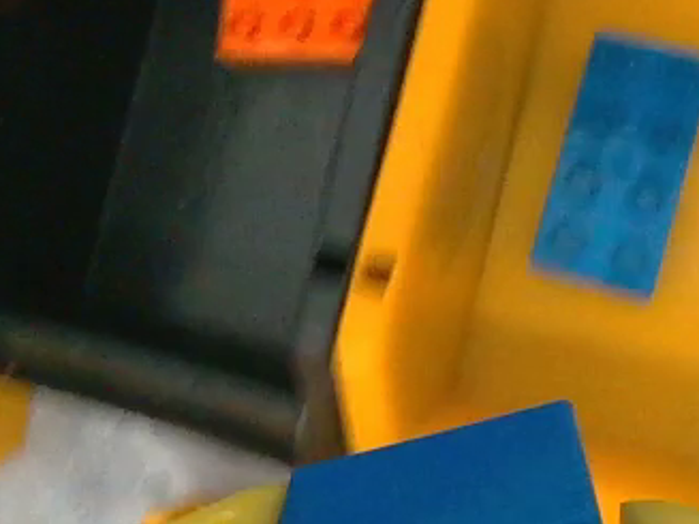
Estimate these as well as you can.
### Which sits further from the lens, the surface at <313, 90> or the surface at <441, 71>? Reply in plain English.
The surface at <313, 90> is further away.

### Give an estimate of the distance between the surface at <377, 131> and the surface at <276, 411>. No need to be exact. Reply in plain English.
That's roughly 76 millimeters.

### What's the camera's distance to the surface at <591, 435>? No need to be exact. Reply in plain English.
Looks like 220 millimeters.

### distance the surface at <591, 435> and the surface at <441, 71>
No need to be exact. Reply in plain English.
Close to 113 millimeters.

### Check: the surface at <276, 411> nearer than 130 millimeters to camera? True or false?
false

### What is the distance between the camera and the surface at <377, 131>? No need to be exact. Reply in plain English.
165 millimeters.

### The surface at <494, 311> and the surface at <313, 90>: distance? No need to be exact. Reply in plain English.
roughly 86 millimeters

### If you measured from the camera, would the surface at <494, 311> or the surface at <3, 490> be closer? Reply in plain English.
The surface at <494, 311> is in front.

